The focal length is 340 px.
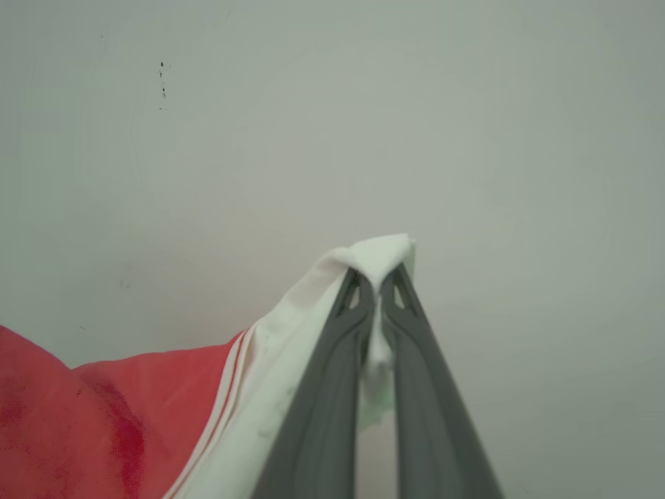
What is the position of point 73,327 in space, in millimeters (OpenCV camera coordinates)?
(-391, 118, 546)

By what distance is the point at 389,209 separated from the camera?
31.8 cm

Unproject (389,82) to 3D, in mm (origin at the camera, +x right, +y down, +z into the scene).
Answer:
(50, -149, 292)

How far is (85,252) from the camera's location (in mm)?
494

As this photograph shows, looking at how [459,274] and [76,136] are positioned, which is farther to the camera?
[76,136]

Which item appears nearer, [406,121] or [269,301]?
[406,121]

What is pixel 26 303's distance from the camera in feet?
1.90

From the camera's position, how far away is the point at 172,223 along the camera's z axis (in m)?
0.42

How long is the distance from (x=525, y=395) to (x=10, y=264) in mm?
752

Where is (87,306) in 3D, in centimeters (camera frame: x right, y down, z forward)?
(-35.1, 8.2, 51.9)

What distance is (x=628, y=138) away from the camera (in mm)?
231

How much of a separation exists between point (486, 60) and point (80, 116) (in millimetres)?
473

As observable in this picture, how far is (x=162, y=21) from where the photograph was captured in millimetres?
366

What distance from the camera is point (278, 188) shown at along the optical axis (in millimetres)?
358

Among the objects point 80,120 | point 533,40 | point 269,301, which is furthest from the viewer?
point 80,120

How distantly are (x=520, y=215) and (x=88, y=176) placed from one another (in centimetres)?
51.2

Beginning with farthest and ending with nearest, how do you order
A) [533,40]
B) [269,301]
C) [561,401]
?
[269,301]
[561,401]
[533,40]

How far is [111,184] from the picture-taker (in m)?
0.45

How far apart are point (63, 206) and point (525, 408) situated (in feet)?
2.04

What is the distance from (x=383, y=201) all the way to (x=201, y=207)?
212mm

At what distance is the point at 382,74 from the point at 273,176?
145mm

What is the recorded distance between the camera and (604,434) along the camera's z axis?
0.29 meters
